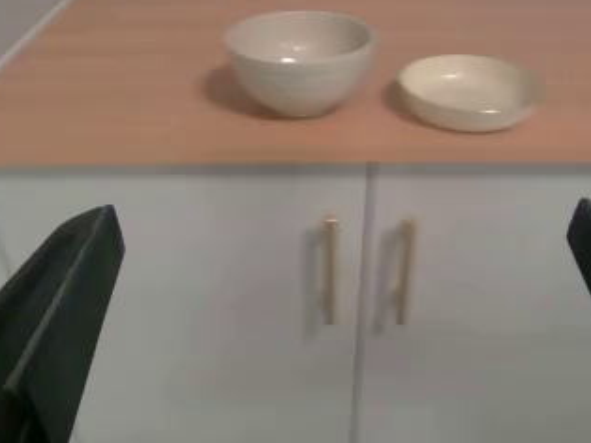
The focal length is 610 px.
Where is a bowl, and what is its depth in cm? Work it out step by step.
Position in the image: (303, 76)
Opposite edges: (231, 64), (368, 64)
Apparent size = 368 - 231 = 137 px
Physical size ≈ 12.4 cm
Distance from the camera = focal length · physical size / apparent size = 610 · 12.4 / 137 = 55.2 cm
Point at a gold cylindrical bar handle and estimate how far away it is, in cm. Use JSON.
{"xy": [408, 222], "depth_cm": 61.5}
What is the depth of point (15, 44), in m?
0.73
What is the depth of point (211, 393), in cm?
80.4
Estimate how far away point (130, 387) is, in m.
0.80
